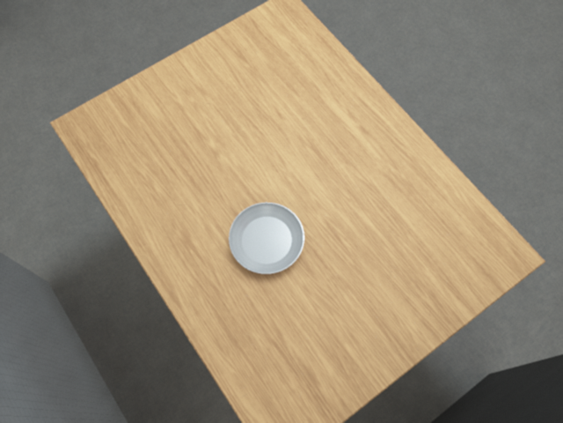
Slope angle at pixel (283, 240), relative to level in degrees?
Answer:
Approx. 0 deg.
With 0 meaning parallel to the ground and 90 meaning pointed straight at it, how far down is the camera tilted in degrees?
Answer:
Approx. 68 deg.
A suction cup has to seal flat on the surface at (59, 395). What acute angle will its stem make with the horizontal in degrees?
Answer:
Approx. 0 deg.
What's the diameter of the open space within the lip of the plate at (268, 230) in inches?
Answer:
Approx. 5.3 in.
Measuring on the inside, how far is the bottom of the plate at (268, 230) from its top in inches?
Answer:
Approx. 0.6 in.
